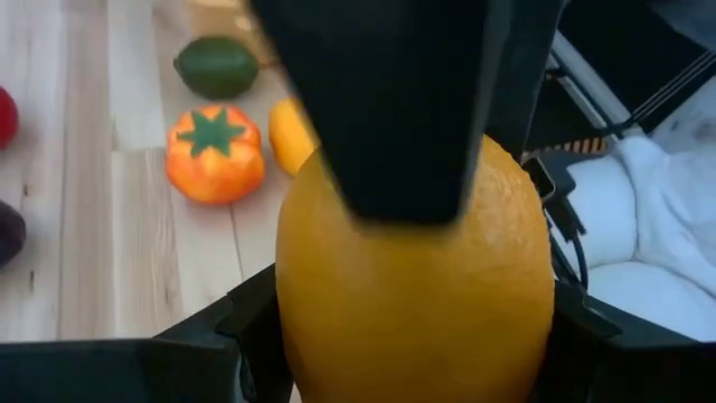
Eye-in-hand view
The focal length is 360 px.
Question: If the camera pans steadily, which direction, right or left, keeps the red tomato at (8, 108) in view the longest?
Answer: left

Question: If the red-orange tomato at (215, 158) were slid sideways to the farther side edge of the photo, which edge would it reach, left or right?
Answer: right

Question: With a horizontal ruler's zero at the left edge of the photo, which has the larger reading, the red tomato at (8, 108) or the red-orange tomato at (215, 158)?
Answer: the red-orange tomato

